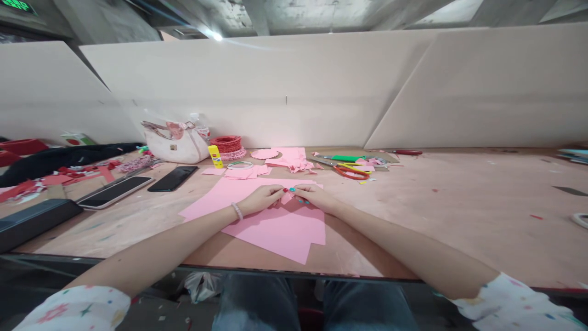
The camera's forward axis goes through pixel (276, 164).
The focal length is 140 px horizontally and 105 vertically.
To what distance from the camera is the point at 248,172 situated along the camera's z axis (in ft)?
1.658

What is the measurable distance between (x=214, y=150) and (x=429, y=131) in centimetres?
89.8

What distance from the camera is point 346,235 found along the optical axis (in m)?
0.282

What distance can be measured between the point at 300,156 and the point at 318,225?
1.247ft

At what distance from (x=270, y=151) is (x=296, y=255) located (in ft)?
1.740

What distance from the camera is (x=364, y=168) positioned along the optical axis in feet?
1.678

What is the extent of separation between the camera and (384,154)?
642 millimetres

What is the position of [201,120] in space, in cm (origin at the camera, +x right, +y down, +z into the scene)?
(-31.5, -24.7, 60.7)

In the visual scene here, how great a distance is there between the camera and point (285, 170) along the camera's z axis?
51.9 cm

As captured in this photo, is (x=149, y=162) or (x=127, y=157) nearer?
(x=149, y=162)

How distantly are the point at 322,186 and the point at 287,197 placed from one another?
0.145 meters

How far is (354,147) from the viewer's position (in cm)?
70.0

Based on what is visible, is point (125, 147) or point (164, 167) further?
point (125, 147)

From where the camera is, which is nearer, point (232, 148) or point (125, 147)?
point (232, 148)

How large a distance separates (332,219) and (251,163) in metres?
0.376

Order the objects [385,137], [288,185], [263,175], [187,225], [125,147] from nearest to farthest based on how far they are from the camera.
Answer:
[187,225] < [288,185] < [263,175] < [385,137] < [125,147]

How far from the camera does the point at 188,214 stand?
1.126 ft

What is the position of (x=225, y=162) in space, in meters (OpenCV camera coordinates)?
(-0.207, -0.010, 0.595)

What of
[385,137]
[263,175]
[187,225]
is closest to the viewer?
[187,225]

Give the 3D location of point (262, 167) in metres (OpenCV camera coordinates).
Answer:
(-0.051, 0.018, 0.538)

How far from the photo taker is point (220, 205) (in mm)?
365

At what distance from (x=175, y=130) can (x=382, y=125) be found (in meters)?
0.829

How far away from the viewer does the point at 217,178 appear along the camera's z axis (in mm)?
478
